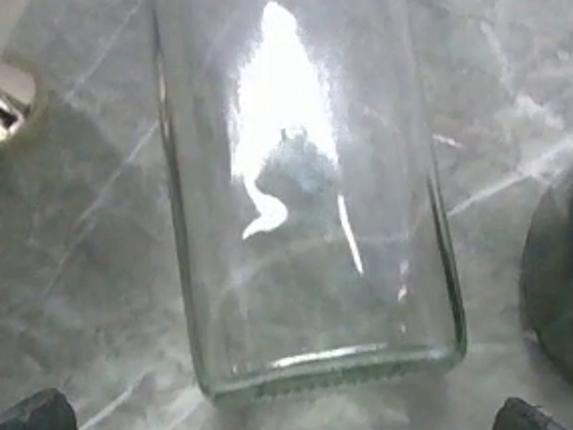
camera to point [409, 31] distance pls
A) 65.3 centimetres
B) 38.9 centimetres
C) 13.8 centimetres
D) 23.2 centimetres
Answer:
D)
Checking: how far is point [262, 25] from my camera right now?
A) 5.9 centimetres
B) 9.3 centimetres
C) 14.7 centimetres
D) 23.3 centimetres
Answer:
D)
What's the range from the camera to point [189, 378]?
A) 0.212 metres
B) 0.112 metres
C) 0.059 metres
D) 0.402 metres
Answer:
A)
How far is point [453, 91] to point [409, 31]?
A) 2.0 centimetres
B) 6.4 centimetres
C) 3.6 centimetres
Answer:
A)
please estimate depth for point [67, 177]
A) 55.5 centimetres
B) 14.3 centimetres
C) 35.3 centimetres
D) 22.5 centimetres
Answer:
D)
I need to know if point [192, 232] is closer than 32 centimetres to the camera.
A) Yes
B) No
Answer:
A)
